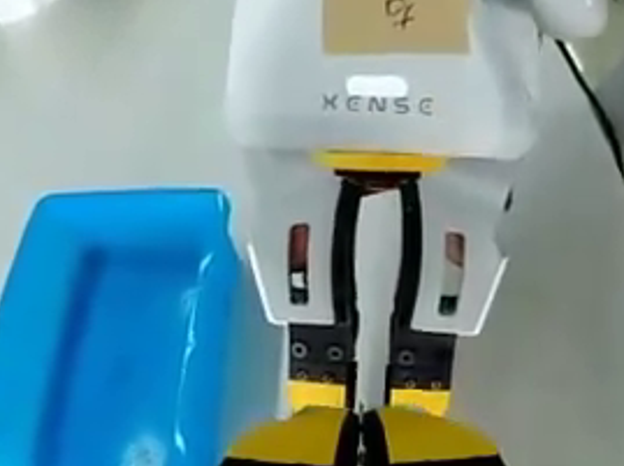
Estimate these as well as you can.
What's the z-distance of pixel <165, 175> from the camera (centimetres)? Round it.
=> 33 centimetres
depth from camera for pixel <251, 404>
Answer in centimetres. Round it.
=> 23 centimetres
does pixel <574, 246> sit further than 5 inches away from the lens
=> Yep
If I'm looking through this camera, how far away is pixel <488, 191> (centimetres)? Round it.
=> 14 centimetres
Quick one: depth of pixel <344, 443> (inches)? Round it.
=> 4 inches
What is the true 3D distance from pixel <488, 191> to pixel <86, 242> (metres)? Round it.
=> 0.24 metres
